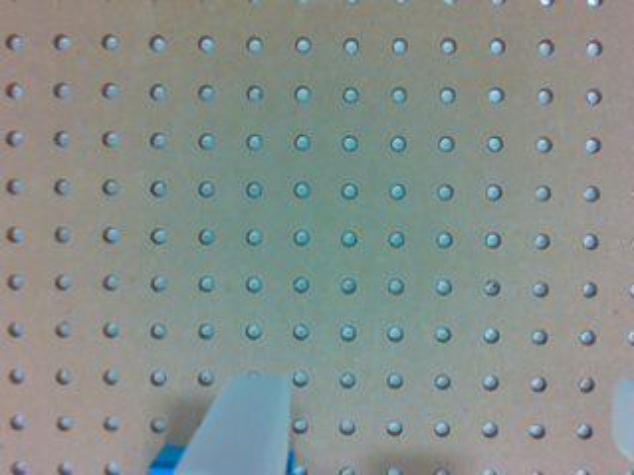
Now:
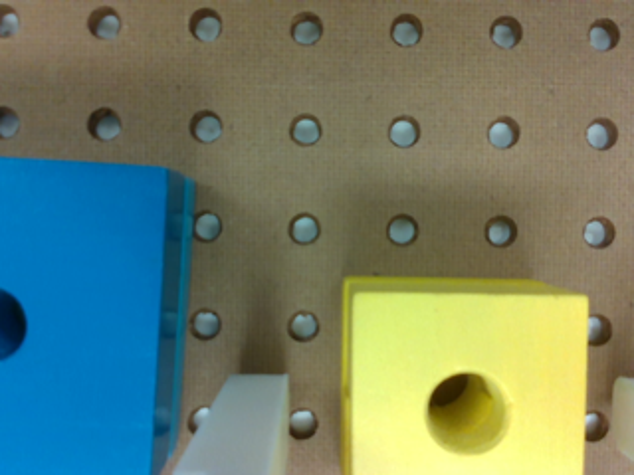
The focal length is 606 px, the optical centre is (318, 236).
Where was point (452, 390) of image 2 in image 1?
out of view
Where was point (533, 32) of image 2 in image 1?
[456, 381]
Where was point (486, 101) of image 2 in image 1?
[433, 414]
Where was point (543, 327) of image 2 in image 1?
out of view
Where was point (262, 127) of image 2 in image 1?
[326, 426]
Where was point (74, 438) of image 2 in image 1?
out of view
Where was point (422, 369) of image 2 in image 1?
out of view
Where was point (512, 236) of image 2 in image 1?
out of view
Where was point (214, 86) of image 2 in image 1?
[304, 407]
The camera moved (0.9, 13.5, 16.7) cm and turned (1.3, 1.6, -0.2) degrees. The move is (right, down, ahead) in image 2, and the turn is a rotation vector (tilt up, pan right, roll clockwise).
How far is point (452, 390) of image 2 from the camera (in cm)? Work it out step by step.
Match in image 1: out of view, so can't triangulate
Estimated depth ≈ 15.1 cm
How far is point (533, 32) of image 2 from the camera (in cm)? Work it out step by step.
Match in image 1: (456, 381)
Lens distortion: small
Without the rotation = (456, 381) rotated by (-1.3, -1.6, 0.2) degrees = (439, 395)
Disparity in y = 395 − 32 = 363 px
Pixels from centre = 395 − 236 = 159 px
Depth = (focal length × move down − pixels from centre × move ahead) / disparity = (606 × 13.5 − 159 × 16.7) / 363 = (8181 − 2655.3) / 363 = 5525.7 / 363 = 15.2 cm
